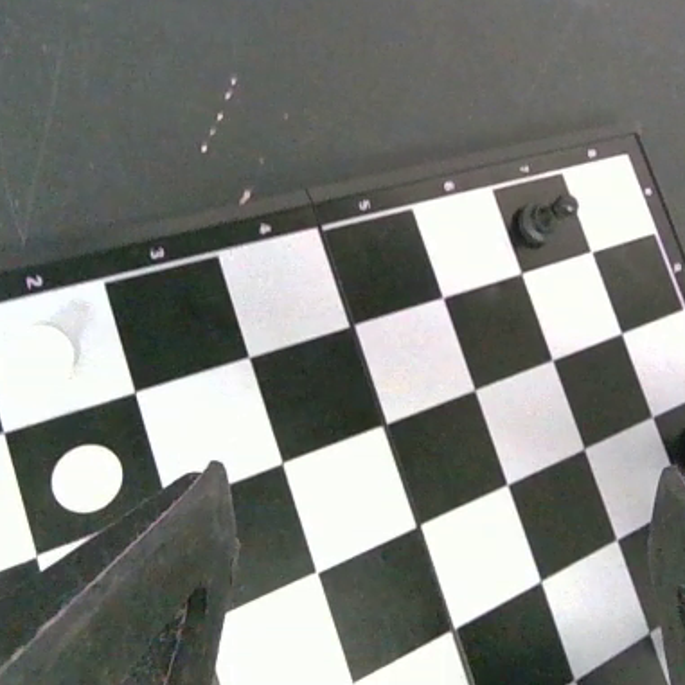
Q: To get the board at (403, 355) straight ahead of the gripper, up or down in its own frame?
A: down
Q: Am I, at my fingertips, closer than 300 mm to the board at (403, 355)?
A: yep
